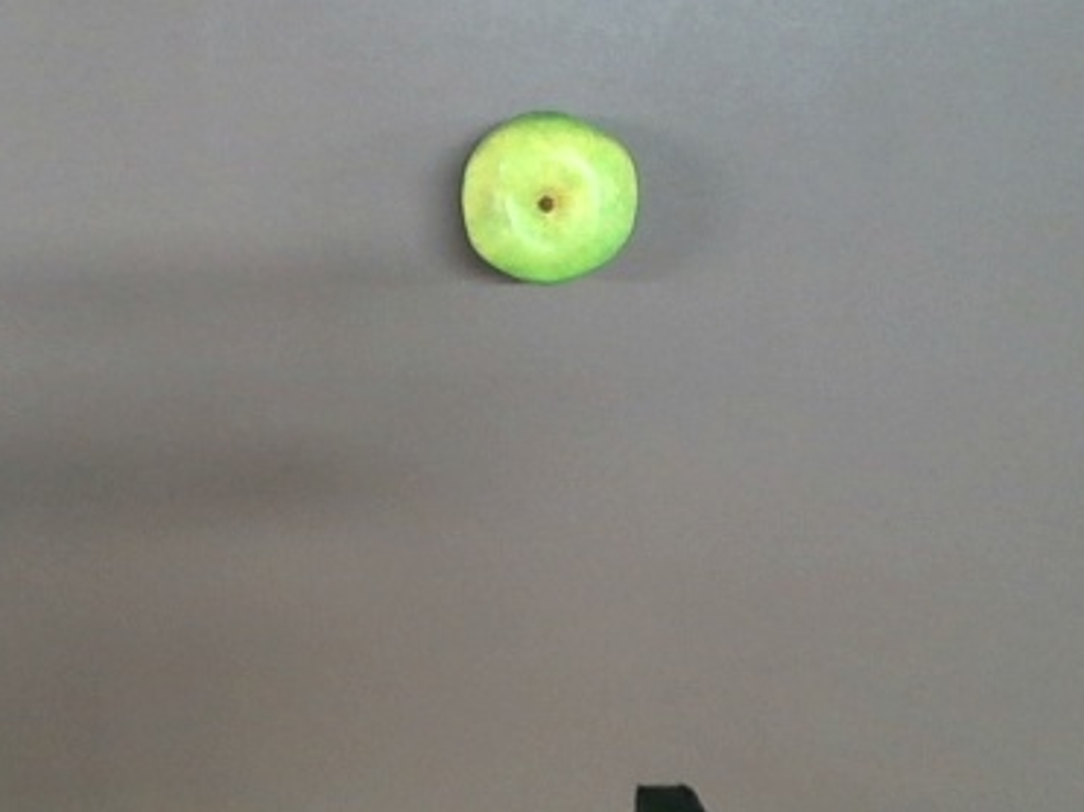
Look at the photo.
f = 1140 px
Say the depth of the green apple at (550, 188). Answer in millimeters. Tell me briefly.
495 millimetres from the camera.
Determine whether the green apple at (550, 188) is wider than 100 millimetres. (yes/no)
no
